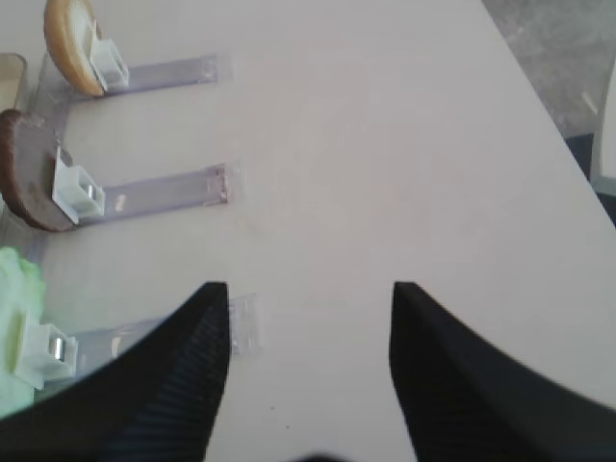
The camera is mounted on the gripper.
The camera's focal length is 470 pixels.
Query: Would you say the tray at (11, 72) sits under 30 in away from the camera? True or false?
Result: true
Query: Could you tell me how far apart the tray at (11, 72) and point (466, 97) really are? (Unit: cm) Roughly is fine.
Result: 45 cm or so.
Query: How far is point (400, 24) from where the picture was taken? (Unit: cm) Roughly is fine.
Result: Looks like 50 cm.
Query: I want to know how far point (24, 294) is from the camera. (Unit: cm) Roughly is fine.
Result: The camera is 30 cm from point (24, 294).
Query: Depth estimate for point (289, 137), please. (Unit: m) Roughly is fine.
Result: Estimated at 0.42 m.
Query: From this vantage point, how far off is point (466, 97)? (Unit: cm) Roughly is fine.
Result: I'd say 44 cm.
